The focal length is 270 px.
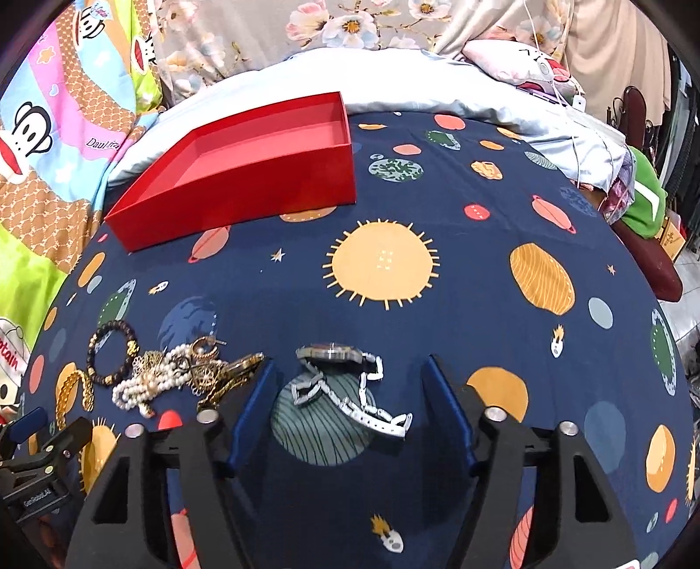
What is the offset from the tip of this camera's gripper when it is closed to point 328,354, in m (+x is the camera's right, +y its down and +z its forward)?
(-0.011, -0.011, -0.017)

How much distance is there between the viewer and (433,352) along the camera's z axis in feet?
0.417

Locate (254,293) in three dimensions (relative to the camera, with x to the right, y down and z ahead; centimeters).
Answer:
(-6.1, -0.1, 16.2)

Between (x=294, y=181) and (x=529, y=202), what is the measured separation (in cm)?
20.2

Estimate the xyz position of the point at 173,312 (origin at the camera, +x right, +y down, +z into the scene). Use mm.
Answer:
(-124, 12, 159)

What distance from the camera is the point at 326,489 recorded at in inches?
3.68

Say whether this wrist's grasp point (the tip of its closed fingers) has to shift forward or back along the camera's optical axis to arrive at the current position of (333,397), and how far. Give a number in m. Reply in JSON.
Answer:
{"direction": "back", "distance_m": 0.019}

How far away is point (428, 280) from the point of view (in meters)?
0.153

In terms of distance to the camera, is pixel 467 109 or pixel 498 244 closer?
pixel 498 244

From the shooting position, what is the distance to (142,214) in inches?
7.03

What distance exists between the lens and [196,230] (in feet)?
0.673

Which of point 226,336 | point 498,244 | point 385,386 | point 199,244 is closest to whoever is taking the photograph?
point 385,386

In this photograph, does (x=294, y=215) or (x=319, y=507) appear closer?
(x=319, y=507)

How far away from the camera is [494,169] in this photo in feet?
0.769

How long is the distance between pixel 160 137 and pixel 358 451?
62.8cm

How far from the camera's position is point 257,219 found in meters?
0.206

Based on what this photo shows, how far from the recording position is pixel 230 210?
194mm

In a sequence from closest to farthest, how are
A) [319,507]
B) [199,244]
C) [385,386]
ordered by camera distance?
[319,507] → [385,386] → [199,244]

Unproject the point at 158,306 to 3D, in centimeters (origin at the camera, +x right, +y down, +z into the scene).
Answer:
(-14.4, 0.8, 16.4)

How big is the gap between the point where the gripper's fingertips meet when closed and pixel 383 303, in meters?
0.040

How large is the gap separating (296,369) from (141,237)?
209mm

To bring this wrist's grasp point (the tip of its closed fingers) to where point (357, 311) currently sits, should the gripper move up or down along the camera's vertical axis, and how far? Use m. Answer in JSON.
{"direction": "up", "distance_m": 0.028}

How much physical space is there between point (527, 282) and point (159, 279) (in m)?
0.271

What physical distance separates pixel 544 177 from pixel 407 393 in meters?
0.286

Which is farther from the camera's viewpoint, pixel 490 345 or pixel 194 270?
pixel 194 270

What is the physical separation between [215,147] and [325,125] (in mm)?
181

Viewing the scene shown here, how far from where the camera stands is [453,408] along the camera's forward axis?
0.260ft
